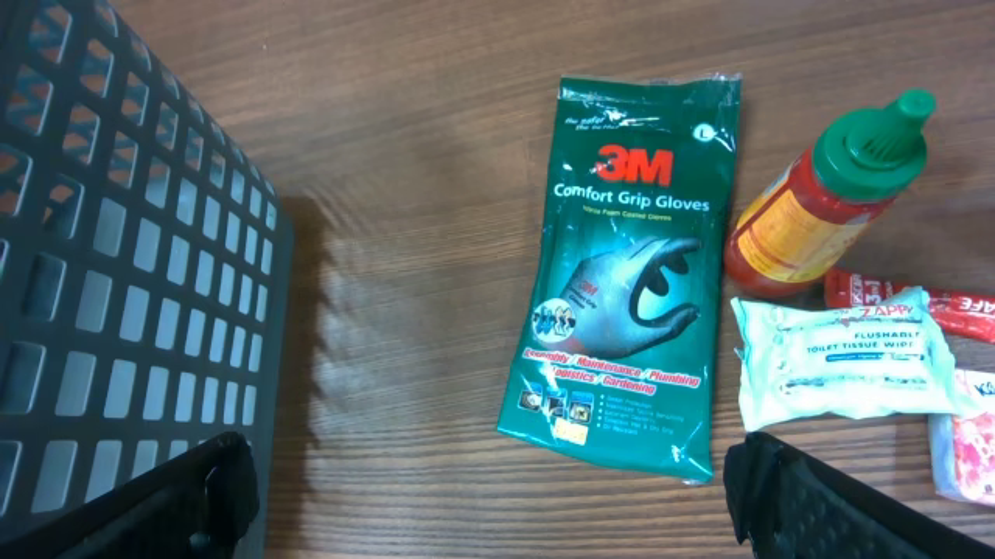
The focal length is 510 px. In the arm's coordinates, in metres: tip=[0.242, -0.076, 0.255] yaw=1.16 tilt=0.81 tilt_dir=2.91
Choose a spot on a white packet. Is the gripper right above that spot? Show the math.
White packet: at (855, 362)
Spot straight below the gripper: (565, 457)
Gap right in the picture: about 0.174 m
Gap up in the picture: about 0.055 m
Picture right, in the arm's axes = (cos(yaw), sin(yaw)) = (cos(1.16), sin(1.16)) = (0.399, 0.917)
Picture up, in the arm's axes = (-sin(yaw), cos(yaw)) = (-0.917, 0.399)
Move = gap right * picture right + gap up * picture up = 0.174 * (0.399, 0.917) + 0.055 * (-0.917, 0.399) = (0.019, 0.182) m
Goal = tip + move = (0.242, -0.076) + (0.019, 0.182) = (0.261, 0.106) m
Length of the move = sqrt(0.019^2 + 0.182^2) = 0.183 m
Lined up (within 0.02 m)? 0.183 >= 0.02, so no
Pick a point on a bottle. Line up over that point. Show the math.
Bottle: at (799, 225)
Spot straight below the gripper: (565, 457)
Gap right in the picture: about 0.128 m
Gap up in the picture: about 0.115 m
Picture right, in the arm's axes = (cos(yaw), sin(yaw)) = (cos(1.16), sin(1.16)) = (0.399, 0.917)
Picture up, in the arm's axes = (-sin(yaw), cos(yaw)) = (-0.917, 0.399)
Move = gap right * picture right + gap up * picture up = 0.128 * (0.399, 0.917) + 0.115 * (-0.917, 0.399) = (-0.054, 0.163) m
Goal = tip + move = (0.242, -0.076) + (-0.054, 0.163) = (0.188, 0.087) m
Length of the move = sqrt((-0.054)^2 + 0.163^2) = 0.172 m
Lined up already (within 0.02 m)? 0.172 >= 0.02, so no
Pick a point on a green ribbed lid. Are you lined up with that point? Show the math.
Green ribbed lid: at (868, 154)
Spot straight below the gripper: (565, 457)
Gap right in the picture: about 0.138 m
Gap up in the picture: about 0.123 m
Picture right, in the arm's axes = (cos(yaw), sin(yaw)) = (cos(1.16), sin(1.16)) = (0.399, 0.917)
Picture up, in the arm's axes = (-sin(yaw), cos(yaw)) = (-0.917, 0.399)
Move = gap right * picture right + gap up * picture up = 0.138 * (0.399, 0.917) + 0.123 * (-0.917, 0.399) = (-0.058, 0.176) m
Goal = tip + move = (0.242, -0.076) + (-0.058, 0.176) = (0.184, 0.100) m
Length of the move = sqrt((-0.058)^2 + 0.176^2) = 0.185 m
Lined up (within 0.02 m)? 0.185 >= 0.02, so no
